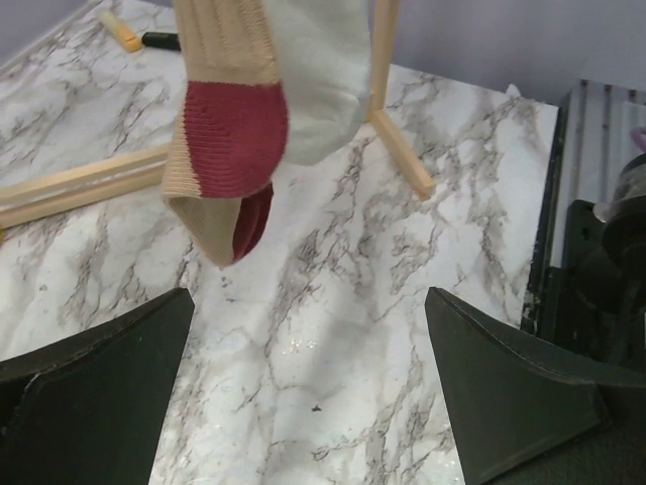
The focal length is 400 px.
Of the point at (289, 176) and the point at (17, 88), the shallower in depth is the point at (289, 176).
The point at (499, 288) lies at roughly 15 inches from the camera.
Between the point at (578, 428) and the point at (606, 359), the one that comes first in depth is the point at (578, 428).
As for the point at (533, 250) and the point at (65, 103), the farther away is the point at (65, 103).
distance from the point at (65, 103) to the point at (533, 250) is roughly 23 inches
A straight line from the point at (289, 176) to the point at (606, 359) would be 14 inches long.
